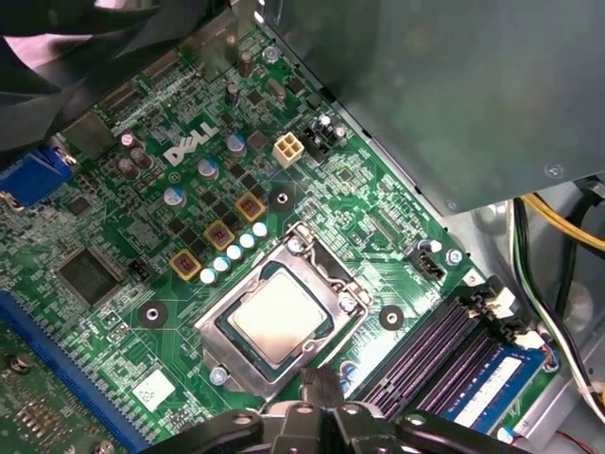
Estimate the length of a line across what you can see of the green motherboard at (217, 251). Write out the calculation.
Physical size ≈ 16.0 cm
Edge pixels: (88, 376), (350, 125)
Size in the image = √((350 − 88)² + (376 − 125)²) = 363 px
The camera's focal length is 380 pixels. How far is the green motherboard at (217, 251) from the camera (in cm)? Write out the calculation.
Distance from the camera = focal length × physical size ÷ size in the image = 380 × 16.0 ÷ 363 = 16.7 cm
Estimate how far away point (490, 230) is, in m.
0.200
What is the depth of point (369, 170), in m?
0.183
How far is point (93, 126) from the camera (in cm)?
14.2
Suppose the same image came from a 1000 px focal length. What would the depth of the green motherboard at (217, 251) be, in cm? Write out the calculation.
Distance from the camera = focal length × physical size ÷ size in the image = 1000 × 16.0 ÷ 363 = 44.1 cm
